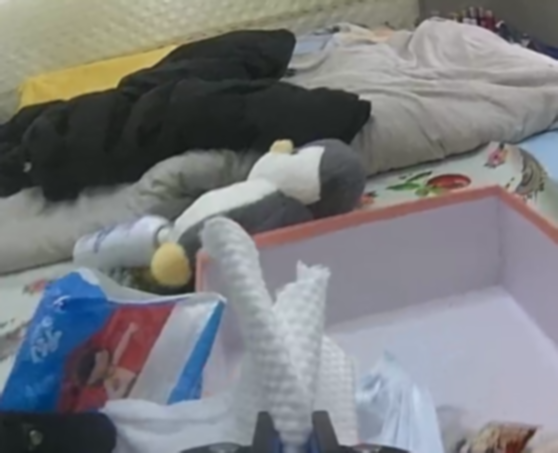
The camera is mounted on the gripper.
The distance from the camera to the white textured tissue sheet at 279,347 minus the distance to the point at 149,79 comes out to -912mm.
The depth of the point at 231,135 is 817mm.
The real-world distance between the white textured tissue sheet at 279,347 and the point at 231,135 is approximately 711mm.
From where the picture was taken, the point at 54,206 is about 900mm away.
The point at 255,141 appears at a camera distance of 809mm.
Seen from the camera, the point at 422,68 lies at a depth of 1250mm.
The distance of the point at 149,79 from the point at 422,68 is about 642mm.
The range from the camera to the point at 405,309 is 548mm.
